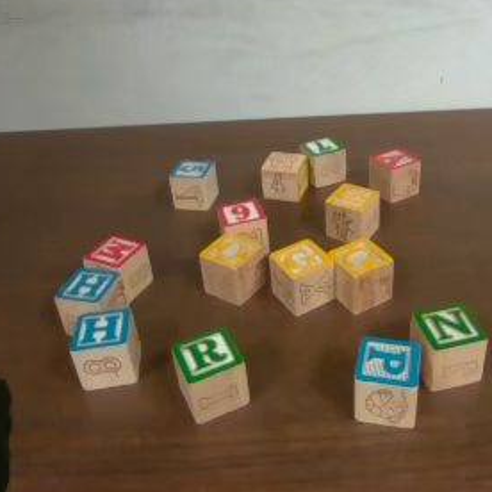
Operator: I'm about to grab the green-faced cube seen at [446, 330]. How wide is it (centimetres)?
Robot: 3.2
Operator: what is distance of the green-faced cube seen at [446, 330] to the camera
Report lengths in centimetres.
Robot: 29.9
